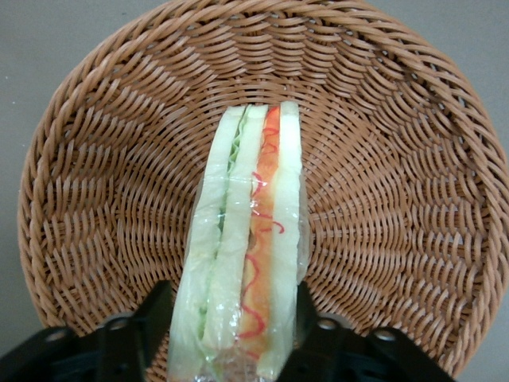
how much further forward from the gripper tips to the basket near <398, 159>
(Unit: inches)
2.4 inches

Compute the x-y correction (gripper frame, no approach) needed to point the gripper at the sandwich near <250, 239>. (Unit: inches)
Right by 0.4 inches and up by 1.5 inches

Sideways move to line up with the basket near <398, 159>, please. (Unit: inches)
Right by 4.4 inches

